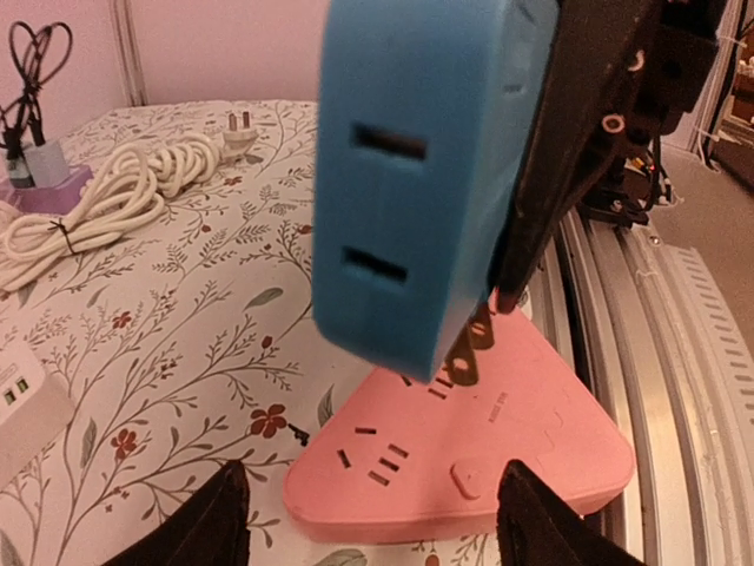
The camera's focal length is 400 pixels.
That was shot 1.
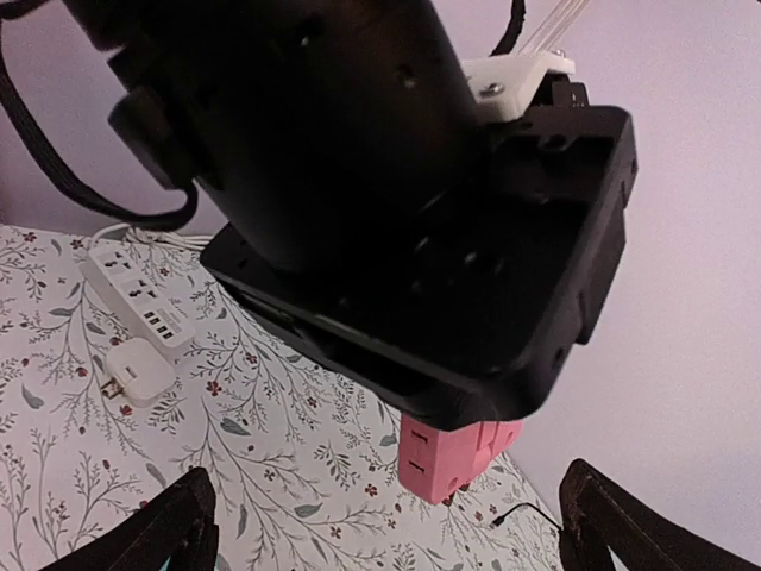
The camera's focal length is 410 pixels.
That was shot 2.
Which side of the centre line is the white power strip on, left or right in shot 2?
Left
